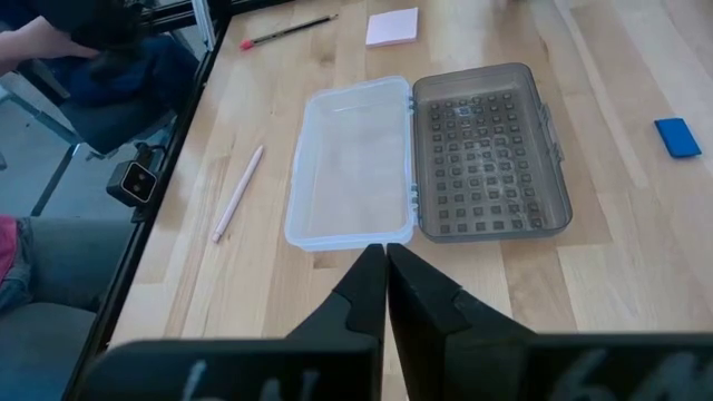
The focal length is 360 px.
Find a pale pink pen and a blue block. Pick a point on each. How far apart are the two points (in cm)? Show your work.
Pale pink pen: at (228, 213), depth ≈ 44.2 cm
Blue block: at (674, 131), depth ≈ 36.0 cm
Offset across the image ≈ 48.9 cm
Depth offset = 44.2 − 36.0 = 8.2 cm
Straight-line distance = √(offset across the image² + depth offset²) = √(48.9² + 8.2²) = 49.6 cm
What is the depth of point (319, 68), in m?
0.56
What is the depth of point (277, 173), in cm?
46.3
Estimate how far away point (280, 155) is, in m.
0.48
